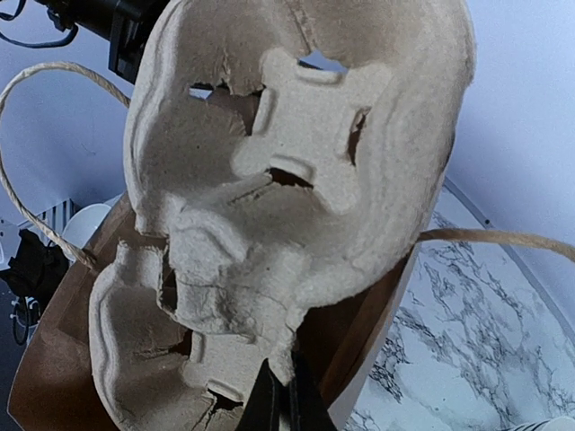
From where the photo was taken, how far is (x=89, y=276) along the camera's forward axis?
13.7 centimetres

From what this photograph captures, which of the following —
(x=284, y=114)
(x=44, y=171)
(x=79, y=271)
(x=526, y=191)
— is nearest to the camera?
(x=284, y=114)

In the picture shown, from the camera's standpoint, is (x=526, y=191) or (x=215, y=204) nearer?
(x=215, y=204)

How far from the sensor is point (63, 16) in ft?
0.395

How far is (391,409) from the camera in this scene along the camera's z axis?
0.330 m

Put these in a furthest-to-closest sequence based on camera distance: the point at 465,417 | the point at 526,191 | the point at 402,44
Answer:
the point at 526,191, the point at 465,417, the point at 402,44

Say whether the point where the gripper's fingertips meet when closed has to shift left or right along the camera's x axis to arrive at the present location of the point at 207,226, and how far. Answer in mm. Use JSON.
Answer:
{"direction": "left", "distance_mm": 21}

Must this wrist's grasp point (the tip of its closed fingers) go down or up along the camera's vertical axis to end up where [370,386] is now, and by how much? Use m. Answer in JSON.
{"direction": "down", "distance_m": 0.175}

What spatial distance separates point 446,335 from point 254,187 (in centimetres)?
41.9

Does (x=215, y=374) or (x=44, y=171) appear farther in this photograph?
(x=44, y=171)

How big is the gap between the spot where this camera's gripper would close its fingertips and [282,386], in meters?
0.018

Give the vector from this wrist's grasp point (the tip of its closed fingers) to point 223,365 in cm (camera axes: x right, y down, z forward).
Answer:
(-2.7, 1.8, 3.4)

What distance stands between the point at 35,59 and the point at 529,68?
78.5 cm

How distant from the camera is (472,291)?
1.379 feet

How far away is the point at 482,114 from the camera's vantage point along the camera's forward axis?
44.0cm

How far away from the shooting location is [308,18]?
88 mm

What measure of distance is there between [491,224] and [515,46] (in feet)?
1.090

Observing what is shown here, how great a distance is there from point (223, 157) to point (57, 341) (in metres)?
0.133

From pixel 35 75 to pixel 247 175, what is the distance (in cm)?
53.5

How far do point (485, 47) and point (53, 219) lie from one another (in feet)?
2.898

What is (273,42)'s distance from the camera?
10.3 cm

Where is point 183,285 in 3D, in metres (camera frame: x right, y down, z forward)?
(-0.027, 0.020, 0.082)

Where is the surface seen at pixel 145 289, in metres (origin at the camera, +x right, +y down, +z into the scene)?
(-0.051, 0.029, 0.108)

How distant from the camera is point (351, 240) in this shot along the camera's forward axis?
0.070 meters

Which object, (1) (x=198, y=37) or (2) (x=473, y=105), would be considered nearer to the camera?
(1) (x=198, y=37)

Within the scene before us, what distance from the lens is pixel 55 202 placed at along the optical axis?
56.6 cm

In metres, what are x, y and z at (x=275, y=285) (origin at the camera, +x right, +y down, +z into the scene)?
(-0.001, 0.019, 0.081)
